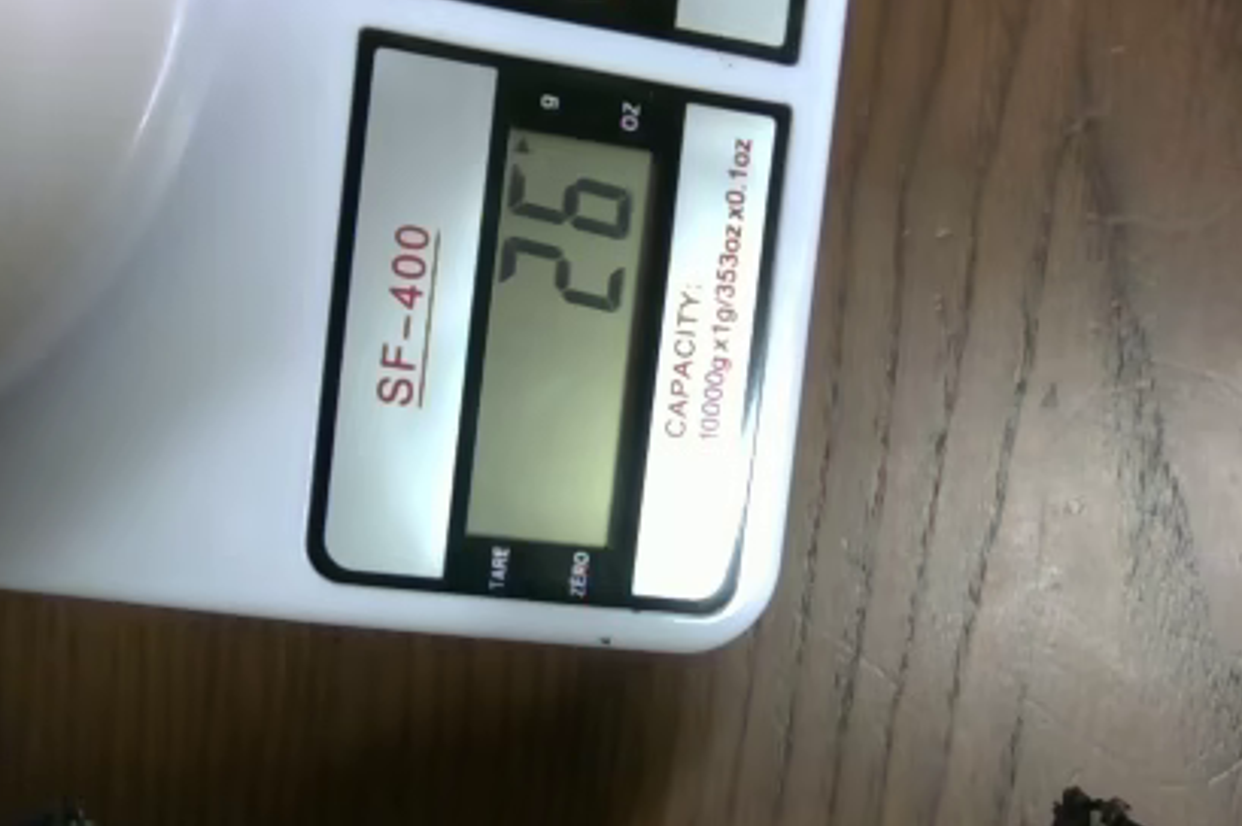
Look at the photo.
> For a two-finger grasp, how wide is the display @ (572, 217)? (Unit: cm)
Roughly 1.8 centimeters.
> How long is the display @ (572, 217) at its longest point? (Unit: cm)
Roughly 5.2 centimeters.
